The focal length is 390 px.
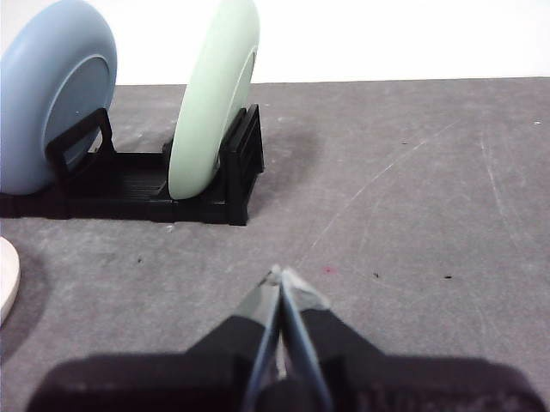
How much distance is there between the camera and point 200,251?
337 mm

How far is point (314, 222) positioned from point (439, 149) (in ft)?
0.692

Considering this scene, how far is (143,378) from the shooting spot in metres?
0.053

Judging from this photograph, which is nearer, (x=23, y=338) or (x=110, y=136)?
(x=23, y=338)

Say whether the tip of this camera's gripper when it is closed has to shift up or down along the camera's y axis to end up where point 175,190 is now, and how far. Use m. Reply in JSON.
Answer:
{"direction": "up", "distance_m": 0.038}

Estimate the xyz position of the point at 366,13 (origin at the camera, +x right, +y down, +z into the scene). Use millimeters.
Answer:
(145, -329, 668)

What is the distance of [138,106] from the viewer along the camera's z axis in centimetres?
66.8

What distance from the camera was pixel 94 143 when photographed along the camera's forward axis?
46.8 cm

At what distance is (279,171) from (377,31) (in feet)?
1.279

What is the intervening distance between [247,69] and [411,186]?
20.4cm

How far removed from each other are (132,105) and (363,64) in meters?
0.418

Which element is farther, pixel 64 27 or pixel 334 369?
pixel 64 27

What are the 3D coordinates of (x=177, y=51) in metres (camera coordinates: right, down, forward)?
(-0.198, -0.292, 0.737)

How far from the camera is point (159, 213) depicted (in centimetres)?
37.3

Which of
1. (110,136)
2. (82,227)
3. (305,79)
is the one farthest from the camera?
(305,79)

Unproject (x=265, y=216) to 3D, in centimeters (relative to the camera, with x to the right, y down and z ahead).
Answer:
(-1.6, 1.2, 37.7)

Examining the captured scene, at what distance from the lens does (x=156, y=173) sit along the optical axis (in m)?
0.453

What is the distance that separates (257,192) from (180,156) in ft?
0.445

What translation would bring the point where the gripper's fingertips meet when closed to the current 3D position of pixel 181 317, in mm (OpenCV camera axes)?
(-71, 54, 143)

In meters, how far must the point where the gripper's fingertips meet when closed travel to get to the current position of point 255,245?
0.207

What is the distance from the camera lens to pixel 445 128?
0.526m

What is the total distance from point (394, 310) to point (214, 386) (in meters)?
0.241

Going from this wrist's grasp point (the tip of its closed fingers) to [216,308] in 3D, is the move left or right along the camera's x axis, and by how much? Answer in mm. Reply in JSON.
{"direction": "left", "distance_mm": 48}

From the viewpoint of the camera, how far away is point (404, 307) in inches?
10.76

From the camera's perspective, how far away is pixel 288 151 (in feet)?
1.622

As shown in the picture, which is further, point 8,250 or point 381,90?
point 381,90

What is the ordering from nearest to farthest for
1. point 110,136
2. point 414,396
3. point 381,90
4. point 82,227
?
point 414,396, point 82,227, point 110,136, point 381,90
